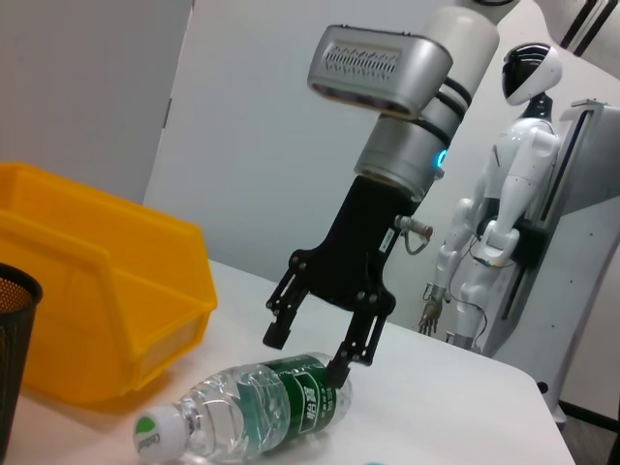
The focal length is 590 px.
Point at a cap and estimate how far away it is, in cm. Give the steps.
Pixel: (160, 433)
Endpoints: (133, 440), (185, 428)
Span in pixels = sqrt((185 - 133)^2 + (440 - 428)^2) = 53 px
True span ≈ 3.1 cm
Distance = focal length * true span / span in pixels = 590 * 3.1 / 53 = 34.5 cm
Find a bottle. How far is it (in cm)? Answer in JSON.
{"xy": [248, 409], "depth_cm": 39.1}
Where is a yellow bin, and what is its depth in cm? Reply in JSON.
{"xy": [139, 320], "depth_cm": 51.9}
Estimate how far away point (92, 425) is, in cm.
40.4
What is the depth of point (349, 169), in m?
0.902
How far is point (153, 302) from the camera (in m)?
0.515
